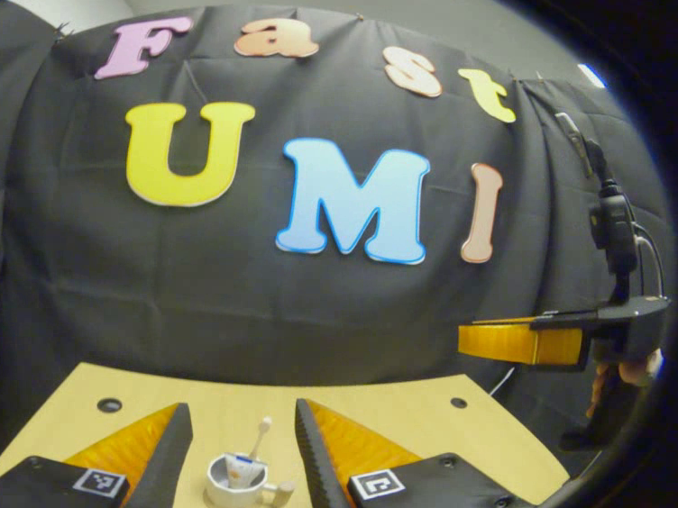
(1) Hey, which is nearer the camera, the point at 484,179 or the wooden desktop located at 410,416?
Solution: the wooden desktop located at 410,416
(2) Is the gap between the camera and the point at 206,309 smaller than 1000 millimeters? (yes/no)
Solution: yes
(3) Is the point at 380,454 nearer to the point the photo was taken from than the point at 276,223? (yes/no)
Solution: yes
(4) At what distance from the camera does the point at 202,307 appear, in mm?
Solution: 647 millimeters
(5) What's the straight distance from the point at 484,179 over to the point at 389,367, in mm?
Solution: 689 millimeters
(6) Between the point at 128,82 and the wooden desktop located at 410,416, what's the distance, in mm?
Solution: 1287 millimeters
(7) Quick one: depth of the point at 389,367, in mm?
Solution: 763 millimeters
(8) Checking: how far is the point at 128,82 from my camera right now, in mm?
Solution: 535 millimeters
